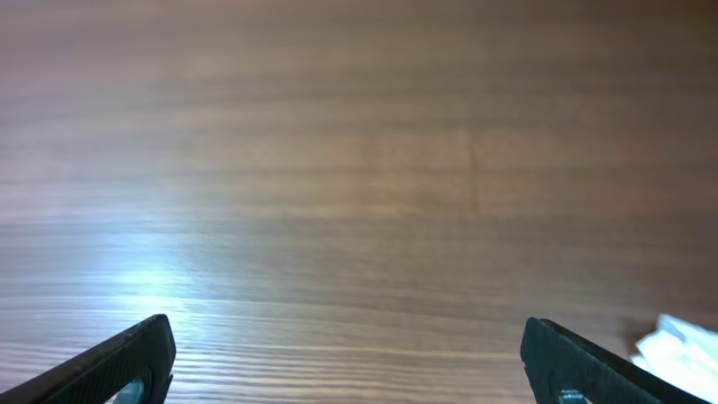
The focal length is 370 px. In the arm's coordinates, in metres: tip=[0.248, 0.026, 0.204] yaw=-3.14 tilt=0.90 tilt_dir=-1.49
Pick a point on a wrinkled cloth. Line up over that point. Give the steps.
Wrinkled cloth: pixel (677, 357)
Going straight down, the gripper lands at: (381, 369)
Error right in the image ≈ 0.220 m
Error up in the image ≈ 0.010 m
Image right, in the arm's axes = (cos(yaw), sin(yaw)) = (cos(-3.14), sin(-3.14)) = (-1.000, -0.002)
Image up, in the arm's axes = (-sin(yaw), cos(yaw)) = (0.002, -1.000)
Move = error right · image right + error up · image up = 0.220 · (-1.000, -0.002) + 0.010 · (0.002, -1.000) = (-0.220, -0.010) m
New position = tip + move = (0.248, 0.026) + (-0.220, -0.010) = (0.028, 0.016) m
Length of the move = √((-0.220)² + (-0.010)²) = 0.220 m
Lined up already (within 0.02 m)? 0.220 ≥ 0.02, so no
